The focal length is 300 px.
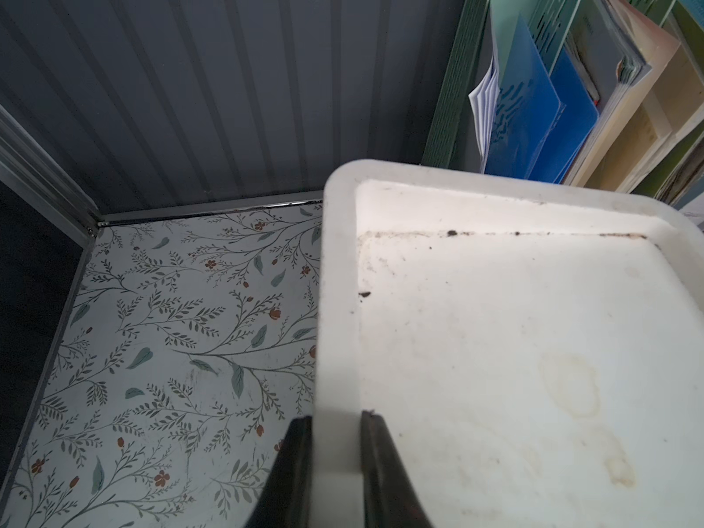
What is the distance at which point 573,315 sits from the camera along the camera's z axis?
0.471ft

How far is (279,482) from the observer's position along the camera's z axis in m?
0.060

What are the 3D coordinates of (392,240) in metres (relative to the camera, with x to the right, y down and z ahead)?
(0.020, -0.011, 0.149)

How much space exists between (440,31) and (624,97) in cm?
22.5

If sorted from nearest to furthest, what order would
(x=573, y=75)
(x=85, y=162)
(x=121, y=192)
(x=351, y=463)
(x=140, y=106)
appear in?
(x=351, y=463), (x=573, y=75), (x=140, y=106), (x=85, y=162), (x=121, y=192)

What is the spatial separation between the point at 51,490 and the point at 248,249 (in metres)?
0.337

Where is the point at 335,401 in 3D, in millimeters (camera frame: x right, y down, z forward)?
(-5, 37, 86)

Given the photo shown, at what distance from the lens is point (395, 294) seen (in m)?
0.134

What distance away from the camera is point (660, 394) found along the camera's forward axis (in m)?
0.132

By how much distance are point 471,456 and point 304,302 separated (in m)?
0.323

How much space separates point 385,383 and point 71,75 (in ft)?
1.598

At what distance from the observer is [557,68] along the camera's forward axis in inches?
11.01

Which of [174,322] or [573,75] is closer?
[573,75]

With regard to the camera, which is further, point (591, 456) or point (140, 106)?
point (140, 106)

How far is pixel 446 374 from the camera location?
0.120m

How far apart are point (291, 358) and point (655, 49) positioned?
0.426m

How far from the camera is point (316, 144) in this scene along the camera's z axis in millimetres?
473

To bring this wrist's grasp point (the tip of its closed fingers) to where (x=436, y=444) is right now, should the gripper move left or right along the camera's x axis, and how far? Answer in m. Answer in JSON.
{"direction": "right", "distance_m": 0.036}

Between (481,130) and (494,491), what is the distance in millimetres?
227

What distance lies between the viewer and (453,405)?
11.5 cm

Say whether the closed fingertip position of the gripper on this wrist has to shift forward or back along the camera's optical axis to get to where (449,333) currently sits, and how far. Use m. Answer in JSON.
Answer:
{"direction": "forward", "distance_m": 0.034}

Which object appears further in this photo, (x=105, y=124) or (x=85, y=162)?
(x=85, y=162)

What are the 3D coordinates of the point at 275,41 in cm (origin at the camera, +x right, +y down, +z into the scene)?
(-9.3, -25.0, 34.8)

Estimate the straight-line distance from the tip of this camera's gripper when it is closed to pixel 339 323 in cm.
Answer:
3.2

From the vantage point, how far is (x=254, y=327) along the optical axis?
0.391 m

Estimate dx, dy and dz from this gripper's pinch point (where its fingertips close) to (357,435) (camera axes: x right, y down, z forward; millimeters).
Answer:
(8, -6, -12)

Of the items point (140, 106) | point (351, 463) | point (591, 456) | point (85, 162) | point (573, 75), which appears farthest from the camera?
point (85, 162)
